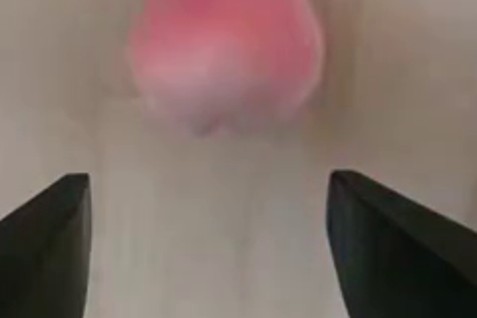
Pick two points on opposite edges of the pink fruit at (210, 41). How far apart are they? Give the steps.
Physical span ≈ 3.1 cm
Edge pixels: (130, 41), (322, 41)
Apparent span = 322 − 130 = 192 px
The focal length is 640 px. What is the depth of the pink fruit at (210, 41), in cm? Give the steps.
Distance from the camera = focal length × physical span / apparent span = 640 × 3.1 / 192 = 10.3 cm
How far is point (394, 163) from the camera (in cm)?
11.5
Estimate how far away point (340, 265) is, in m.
0.098
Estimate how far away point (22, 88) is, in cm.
13.0
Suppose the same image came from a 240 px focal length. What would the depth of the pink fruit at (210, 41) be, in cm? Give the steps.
Distance from the camera = focal length × physical span / apparent span = 240 × 3.1 / 192 = 3.9 cm
